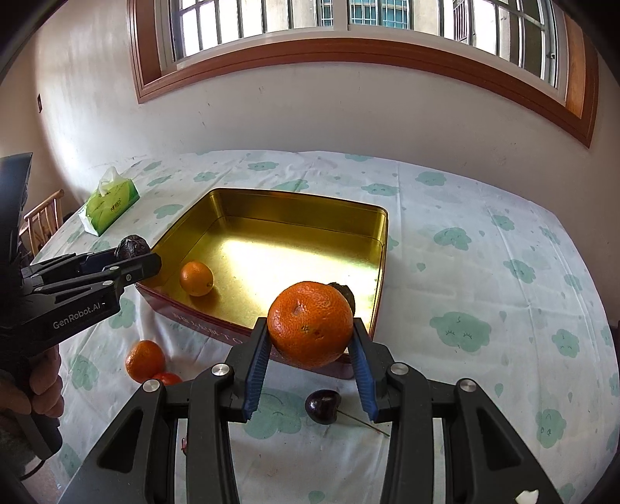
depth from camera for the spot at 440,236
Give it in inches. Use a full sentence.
In this image, the depth of the spot at 440,236 is roughly 11.6 in.
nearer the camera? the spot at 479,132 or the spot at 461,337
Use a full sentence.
Weighing the spot at 479,132 against the spot at 461,337 for camera distance, the nearer is the spot at 461,337.
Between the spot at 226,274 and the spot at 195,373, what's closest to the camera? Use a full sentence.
For the spot at 226,274 versus the spot at 195,373, closer to the camera is the spot at 195,373.
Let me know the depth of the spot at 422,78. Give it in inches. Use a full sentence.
The spot at 422,78 appears at a camera distance of 15.3 in.
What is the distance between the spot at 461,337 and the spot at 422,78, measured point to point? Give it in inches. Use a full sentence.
The straight-line distance between the spot at 461,337 and the spot at 422,78 is 21.9 in.
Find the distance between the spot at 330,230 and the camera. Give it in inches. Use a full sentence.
The depth of the spot at 330,230 is 11.9 in.
